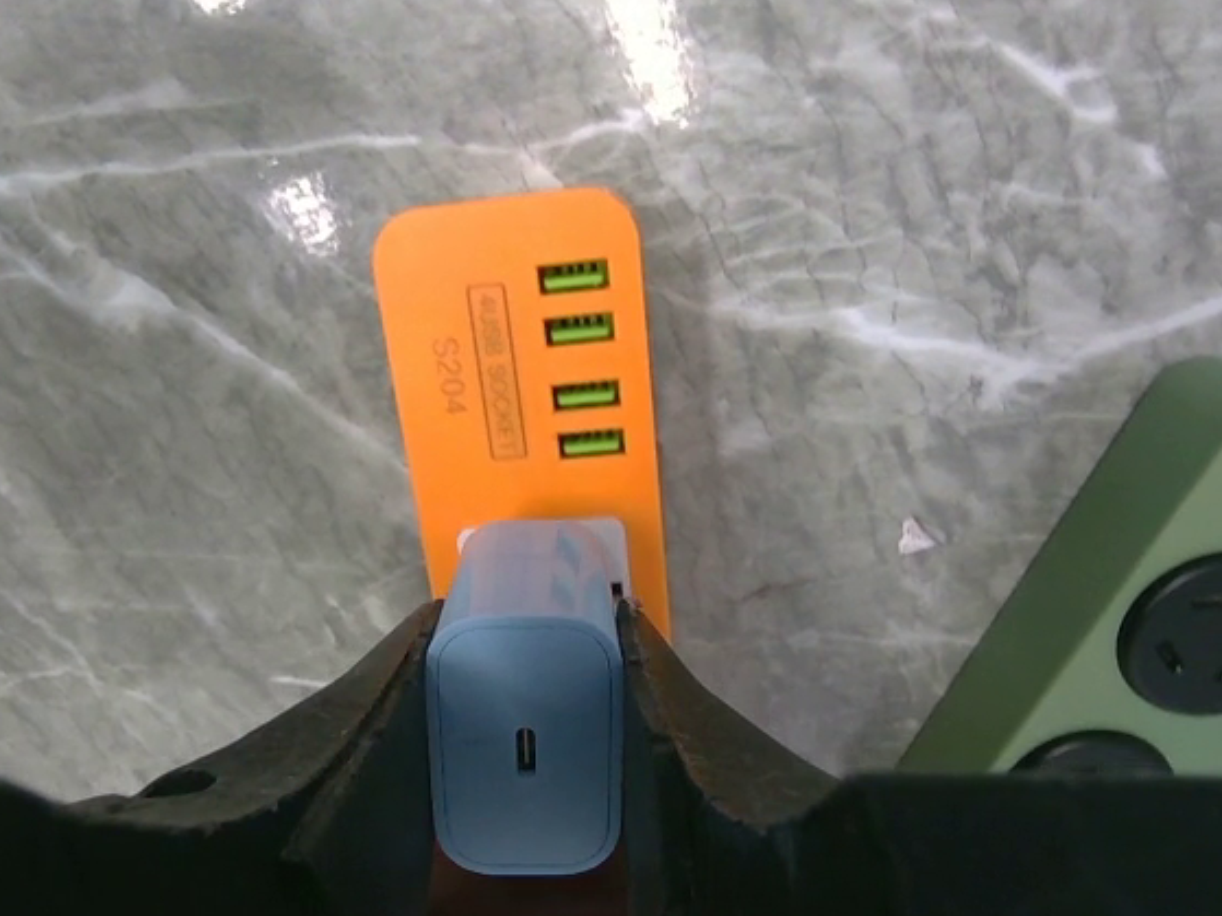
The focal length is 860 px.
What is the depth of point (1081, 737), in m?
0.181
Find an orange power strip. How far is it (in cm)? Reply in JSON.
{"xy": [512, 300], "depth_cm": 15.6}
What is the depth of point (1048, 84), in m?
0.164
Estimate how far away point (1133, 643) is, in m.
0.171
